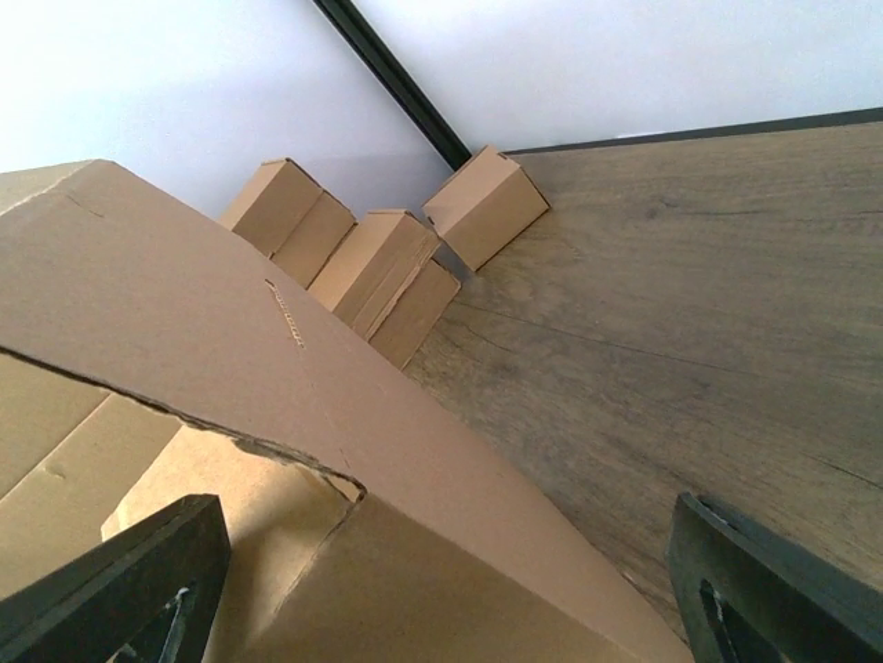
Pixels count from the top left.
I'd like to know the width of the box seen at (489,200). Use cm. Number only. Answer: 10.7
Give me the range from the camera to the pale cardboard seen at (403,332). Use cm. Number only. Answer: 58.1
